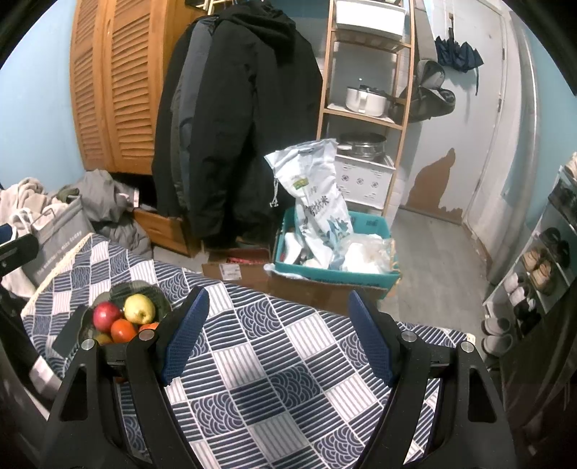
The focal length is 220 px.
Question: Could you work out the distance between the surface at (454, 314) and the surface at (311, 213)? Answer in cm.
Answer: approximately 94 cm

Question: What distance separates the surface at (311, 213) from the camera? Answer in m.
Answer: approximately 0.58 m

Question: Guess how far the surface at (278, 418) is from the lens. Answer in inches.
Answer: approximately 11 in

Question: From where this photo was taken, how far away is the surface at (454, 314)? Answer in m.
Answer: approximately 0.79 m

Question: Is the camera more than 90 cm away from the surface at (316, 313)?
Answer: no

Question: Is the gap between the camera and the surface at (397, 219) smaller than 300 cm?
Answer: yes

